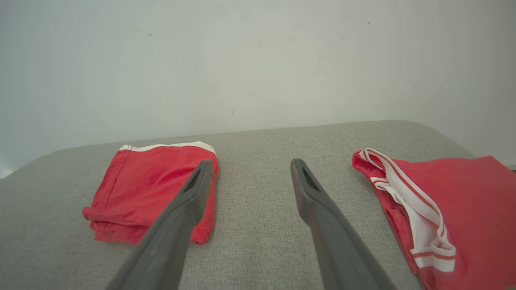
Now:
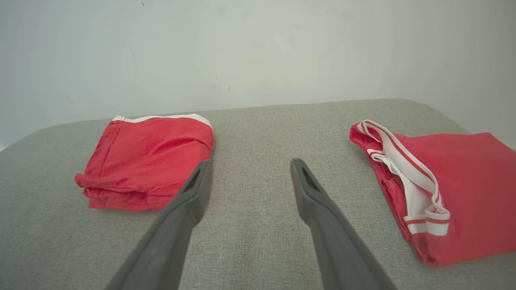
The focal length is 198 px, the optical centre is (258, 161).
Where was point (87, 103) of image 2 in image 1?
[93, 127]
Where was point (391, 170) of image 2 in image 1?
[395, 200]
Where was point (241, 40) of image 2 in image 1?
[243, 66]
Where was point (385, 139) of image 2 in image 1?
[387, 167]
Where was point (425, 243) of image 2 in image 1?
[432, 278]
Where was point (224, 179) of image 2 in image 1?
[228, 208]
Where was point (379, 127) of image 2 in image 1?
[380, 155]
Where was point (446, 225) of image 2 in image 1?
[452, 262]
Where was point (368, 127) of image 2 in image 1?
[370, 155]
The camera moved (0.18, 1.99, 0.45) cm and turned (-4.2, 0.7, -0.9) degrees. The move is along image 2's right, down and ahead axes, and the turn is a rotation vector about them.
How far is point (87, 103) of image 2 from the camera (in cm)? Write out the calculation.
In image 1: (93, 127)
Lens distortion: too large to triangulate
Depth by eye ~ 67.8 cm
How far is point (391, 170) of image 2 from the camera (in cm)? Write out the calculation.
In image 1: (395, 200)
Lens distortion: small
Without the rotation = (395, 200) rotated by (4.2, -0.7, 0.9) degrees = (389, 187)
Shift in y = 187 - 170 = 17 px
Pixels from centre = 187 - 161 = 26 px
Depth = (focal length * move down - pixels from centre * move ahead) / shift = (198 * 1.99 - 26 * 0.45) / 17 = (394.02 - 11.7) / 17 = 382.32 / 17 = 22.5 cm
